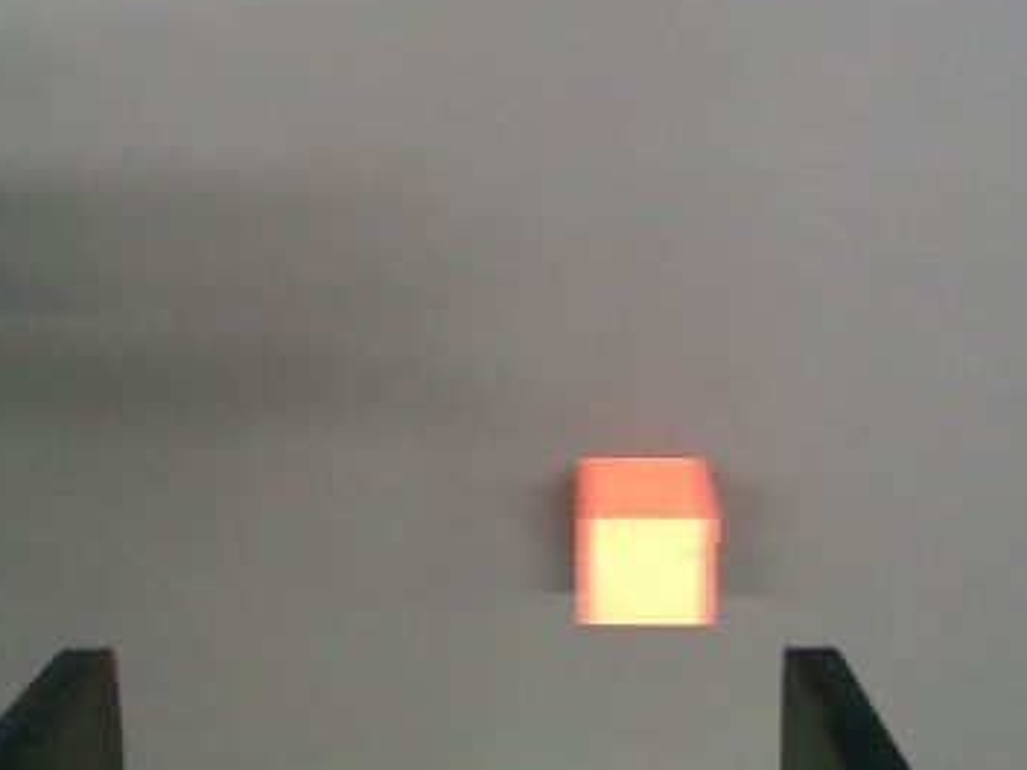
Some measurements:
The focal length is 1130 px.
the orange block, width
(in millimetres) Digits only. 67
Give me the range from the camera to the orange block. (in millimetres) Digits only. 550
